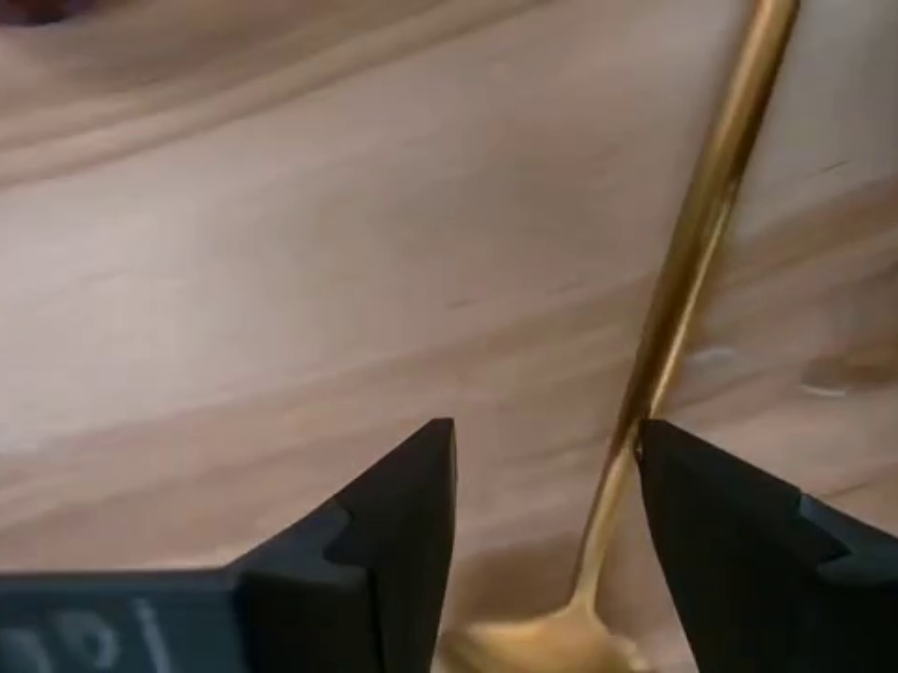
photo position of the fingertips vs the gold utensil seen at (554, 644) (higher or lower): higher
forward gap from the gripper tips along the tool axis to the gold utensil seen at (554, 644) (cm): 1.3
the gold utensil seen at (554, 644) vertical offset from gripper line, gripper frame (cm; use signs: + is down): +6.3
